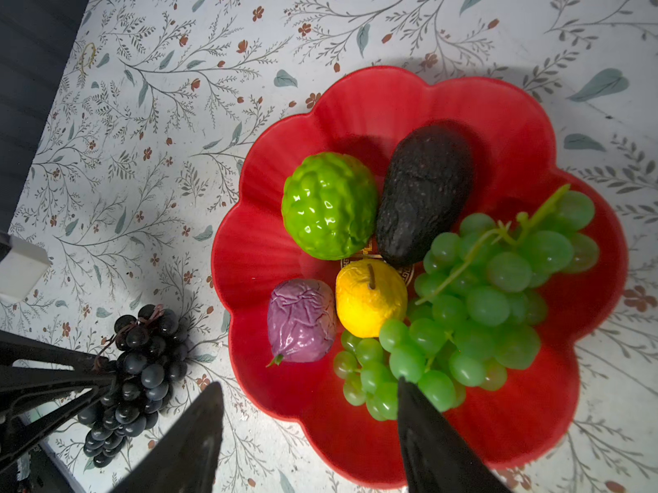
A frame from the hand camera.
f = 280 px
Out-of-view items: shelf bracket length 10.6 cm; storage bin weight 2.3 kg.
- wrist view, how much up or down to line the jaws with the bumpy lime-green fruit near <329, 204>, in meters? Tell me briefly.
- About 0.027 m up.
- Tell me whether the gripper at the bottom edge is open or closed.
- It is open.
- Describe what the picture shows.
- A top-down view shows a red flower-shaped bowl of colourful, artificial-looking produce on a floral-patterned surface, with black gripper fingers at the bottom and another dark mechanical part by a bunch of dark grapes on the left.
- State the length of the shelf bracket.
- 10.6 cm
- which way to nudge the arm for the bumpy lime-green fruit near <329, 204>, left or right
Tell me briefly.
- Right, I think.
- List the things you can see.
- I can see a red scalloped bowl, green grapes, dark grapes, a bumpy green fruit, a dark avocado-like fruit, a small yellow fruit, a purple fruit or vegetable, a floral-patterned cloth and some black gripper parts.
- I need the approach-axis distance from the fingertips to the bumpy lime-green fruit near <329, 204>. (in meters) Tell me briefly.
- Still 0.106 m.
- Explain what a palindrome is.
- A palindrome is a word or phrase that reads the same forwards and backwards, such as "level".
